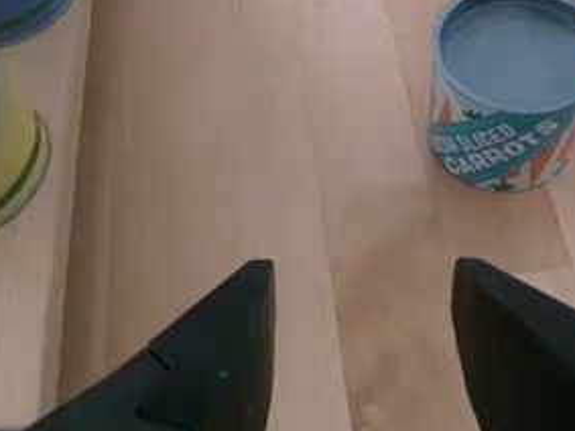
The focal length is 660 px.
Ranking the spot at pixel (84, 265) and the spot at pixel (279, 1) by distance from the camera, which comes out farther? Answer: spot at pixel (279, 1)
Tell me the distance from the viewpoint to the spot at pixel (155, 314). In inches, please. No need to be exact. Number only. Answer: 11
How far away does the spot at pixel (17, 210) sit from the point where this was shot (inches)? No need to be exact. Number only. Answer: 10
